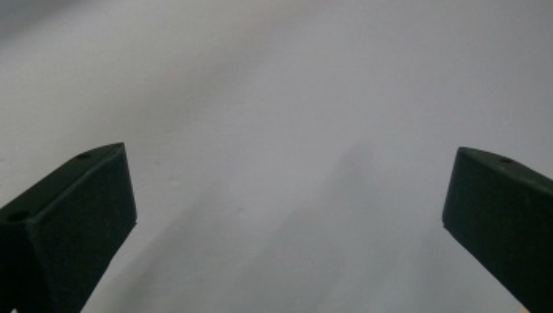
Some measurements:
Depth-wise, point 436,241 or point 495,157: which comes first? Return JSON.

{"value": "point 495,157"}

Please verify whether the lens is less than 7 centimeters from point 263,285. Return JSON.

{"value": false}

Which is at less depth: point 335,285 or point 536,157? Return JSON.

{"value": "point 335,285"}

Camera-to-point 207,135 range? Give it in cm. Return JSON.

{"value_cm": 14.2}

Under 20 centimeters from the camera, point 207,201? Return JSON.

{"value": true}

